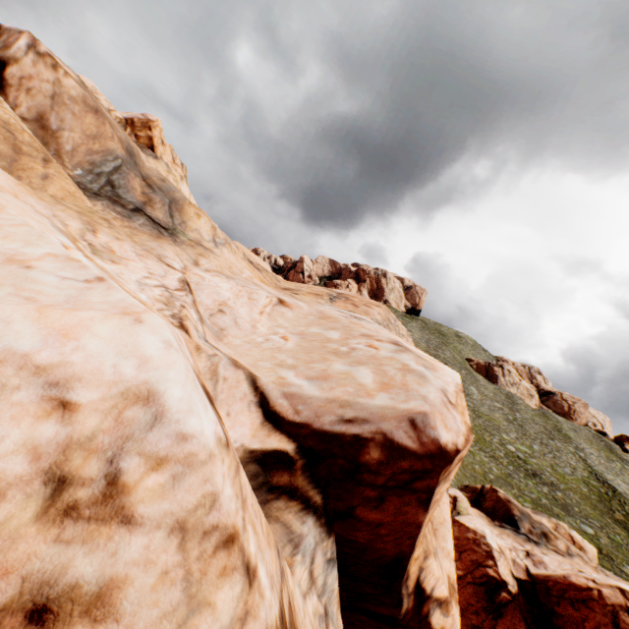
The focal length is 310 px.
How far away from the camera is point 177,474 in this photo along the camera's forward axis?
9.62ft

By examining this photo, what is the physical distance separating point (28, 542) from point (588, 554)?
4009cm

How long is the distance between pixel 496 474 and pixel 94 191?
46220mm

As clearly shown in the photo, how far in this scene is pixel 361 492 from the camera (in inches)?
234

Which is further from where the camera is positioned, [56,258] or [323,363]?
[323,363]

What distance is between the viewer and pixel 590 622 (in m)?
15.3

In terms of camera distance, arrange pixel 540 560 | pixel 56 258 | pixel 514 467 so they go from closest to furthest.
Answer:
1. pixel 56 258
2. pixel 540 560
3. pixel 514 467

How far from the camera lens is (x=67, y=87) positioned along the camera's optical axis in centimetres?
966

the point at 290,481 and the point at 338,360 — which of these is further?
the point at 338,360

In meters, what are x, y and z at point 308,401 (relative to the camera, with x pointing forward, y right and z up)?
(6.30, -0.13, -1.74)

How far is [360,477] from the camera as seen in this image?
5852mm

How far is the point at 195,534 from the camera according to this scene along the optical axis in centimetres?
285

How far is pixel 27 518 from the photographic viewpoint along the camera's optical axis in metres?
2.22

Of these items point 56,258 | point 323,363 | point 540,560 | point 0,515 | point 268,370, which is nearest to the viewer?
point 0,515

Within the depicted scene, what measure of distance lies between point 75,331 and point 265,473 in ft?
12.7

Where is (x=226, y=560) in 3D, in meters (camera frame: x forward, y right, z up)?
(2.94, -0.82, -2.30)

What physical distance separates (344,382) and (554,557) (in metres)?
27.5

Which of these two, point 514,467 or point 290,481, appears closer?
point 290,481

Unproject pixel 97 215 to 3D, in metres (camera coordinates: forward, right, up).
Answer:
(8.72, -6.01, 2.74)

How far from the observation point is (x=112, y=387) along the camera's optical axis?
2.84m

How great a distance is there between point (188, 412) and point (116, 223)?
26.5 feet

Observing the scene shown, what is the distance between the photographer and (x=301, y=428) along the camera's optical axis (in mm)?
5988

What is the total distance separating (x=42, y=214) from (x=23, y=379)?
558 centimetres
